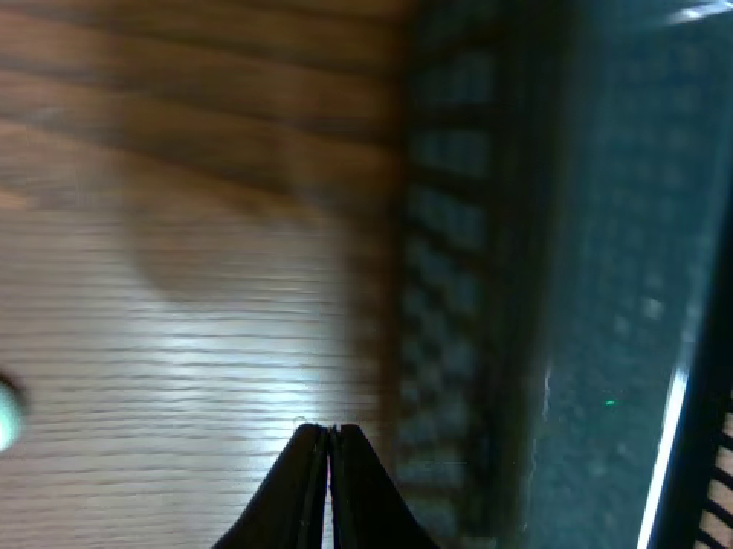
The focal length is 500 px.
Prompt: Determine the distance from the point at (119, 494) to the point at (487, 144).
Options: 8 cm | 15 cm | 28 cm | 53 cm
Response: 15 cm

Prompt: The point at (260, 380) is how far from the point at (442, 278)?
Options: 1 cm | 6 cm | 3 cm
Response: 6 cm

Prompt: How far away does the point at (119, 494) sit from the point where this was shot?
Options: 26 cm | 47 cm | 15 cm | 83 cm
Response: 15 cm

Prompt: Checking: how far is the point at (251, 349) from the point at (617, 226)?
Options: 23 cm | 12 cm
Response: 12 cm

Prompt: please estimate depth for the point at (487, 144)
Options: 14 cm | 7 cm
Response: 14 cm

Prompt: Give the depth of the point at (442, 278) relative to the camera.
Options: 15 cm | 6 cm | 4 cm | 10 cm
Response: 15 cm

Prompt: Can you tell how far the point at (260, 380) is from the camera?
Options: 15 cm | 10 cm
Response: 15 cm

